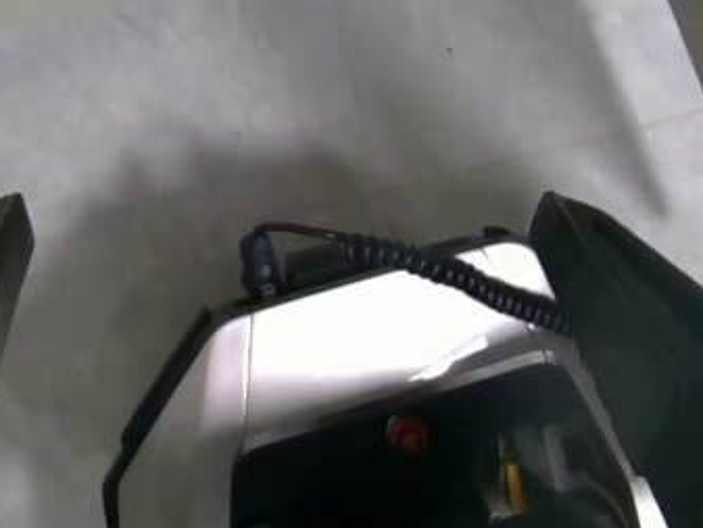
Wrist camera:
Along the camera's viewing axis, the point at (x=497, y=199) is 77.3 centimeters out.
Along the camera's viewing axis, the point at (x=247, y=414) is 47.7 centimeters out.
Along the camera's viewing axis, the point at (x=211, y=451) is 47.2 centimeters out.
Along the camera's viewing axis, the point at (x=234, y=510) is 49.1 centimeters out.
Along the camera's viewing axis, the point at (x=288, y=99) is 70.2 centimeters out.
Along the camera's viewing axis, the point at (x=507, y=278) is 51.5 centimeters out.
